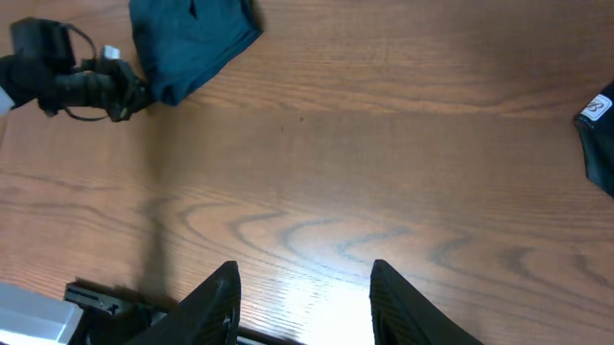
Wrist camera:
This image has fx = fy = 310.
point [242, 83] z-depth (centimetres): 59.1
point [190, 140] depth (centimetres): 61.0
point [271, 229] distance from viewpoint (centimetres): 53.0
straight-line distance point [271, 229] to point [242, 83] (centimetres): 28.0
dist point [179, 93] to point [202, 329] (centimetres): 62.5
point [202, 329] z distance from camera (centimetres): 6.7
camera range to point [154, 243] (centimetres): 60.2
